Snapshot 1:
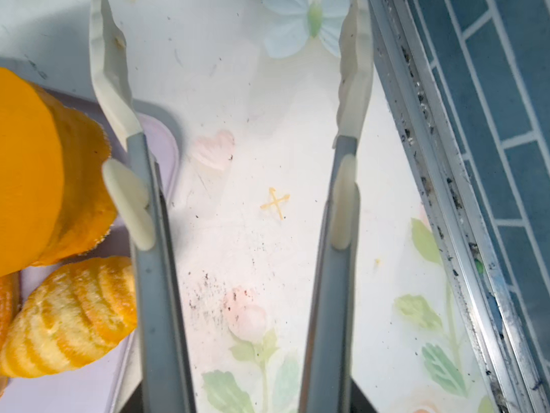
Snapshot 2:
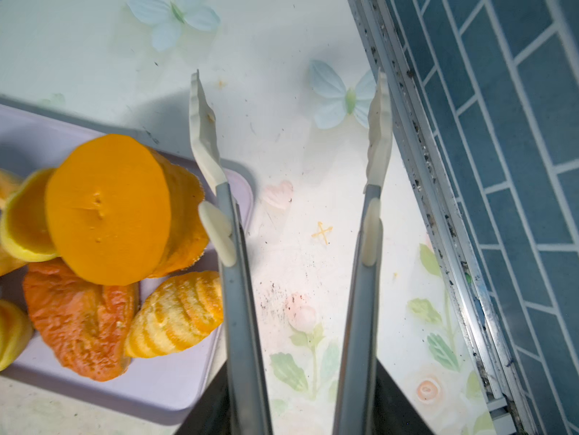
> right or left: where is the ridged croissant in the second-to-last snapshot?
Left
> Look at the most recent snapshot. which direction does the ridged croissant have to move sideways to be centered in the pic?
Right
